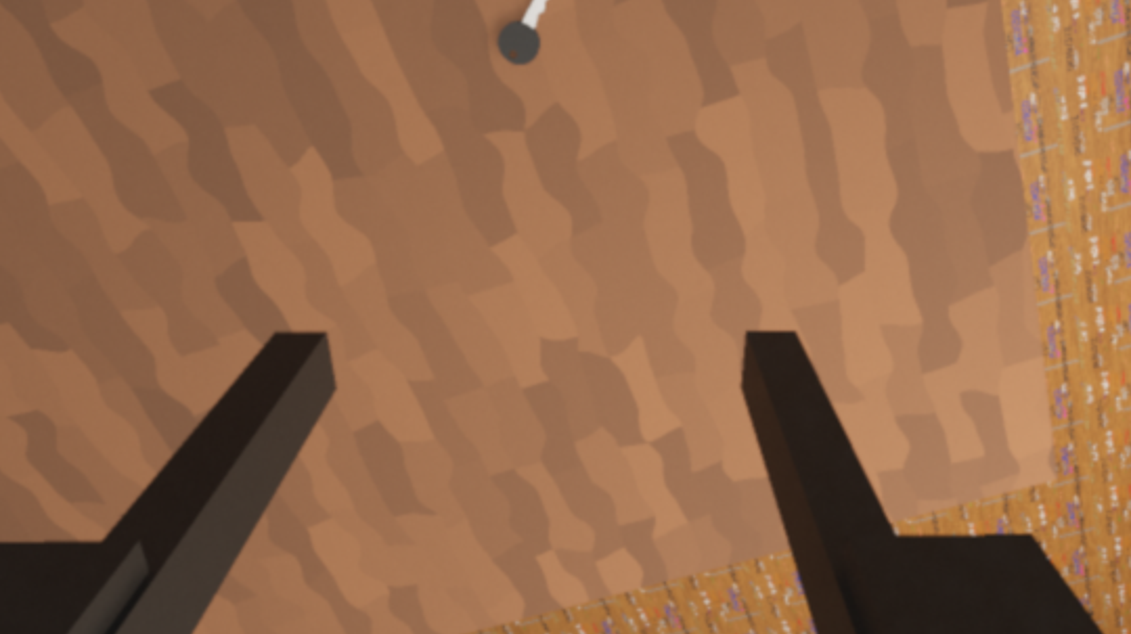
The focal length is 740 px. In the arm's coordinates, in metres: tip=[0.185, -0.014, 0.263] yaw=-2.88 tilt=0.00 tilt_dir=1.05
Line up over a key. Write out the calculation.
Key: pixel (524, 30)
Where the gripper would land: (584, 66)
Gap right in the image ≈ -0.029 m
Gap up in the image ≈ 0.018 m
Image right, in the arm's axes = (cos(yaw), sin(yaw)) = (cos(-2.88), sin(-2.88)) = (-0.966, -0.259)
Image up, in the arm's axes = (-sin(yaw), cos(yaw)) = (0.259, -0.966)
Move = gap right × image right + gap up × image up = -0.029 × (-0.966, -0.259) + 0.018 × (0.259, -0.966) = (0.033, -0.010) m
Goal = tip + move = (0.185, -0.014) + (0.033, -0.010) = (0.218, -0.024) m
Length of the move = √(0.033² + (-0.010)²) = 0.034 m
Already lined up (within 0.02 m)? 0.034 ≥ 0.02, so no
